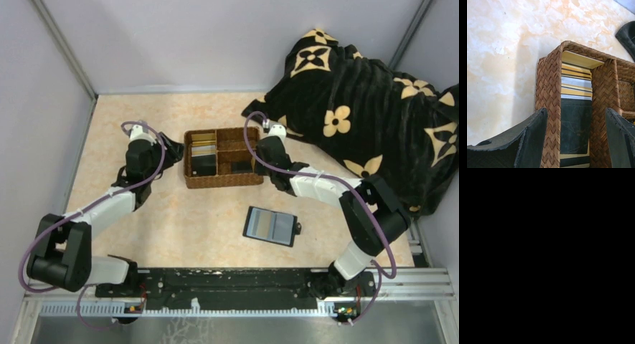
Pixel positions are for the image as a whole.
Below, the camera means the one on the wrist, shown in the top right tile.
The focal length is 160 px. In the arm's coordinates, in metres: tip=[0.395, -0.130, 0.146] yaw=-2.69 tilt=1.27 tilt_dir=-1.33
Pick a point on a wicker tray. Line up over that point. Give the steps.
Wicker tray: pixel (547, 87)
Where the gripper would land: (530, 126)
Gap right in the picture ~ 0.005 m
Gap up in the picture ~ 0.052 m
Picture right, in the arm's axes = (cos(yaw), sin(yaw)) = (cos(-2.69), sin(-2.69)) = (-0.900, -0.436)
Picture up, in the arm's axes = (-sin(yaw), cos(yaw)) = (0.436, -0.900)
Move = gap right * picture right + gap up * picture up = 0.005 * (-0.900, -0.436) + 0.052 * (0.436, -0.900) = (0.018, -0.049) m
Goal = tip + move = (0.395, -0.130) + (0.018, -0.049) = (0.413, -0.179) m
Length of the move = sqrt(0.018**2 + (-0.049)**2) = 0.052 m
Lined up before the move (within 0.02 m)? 0.052 >= 0.02, so no
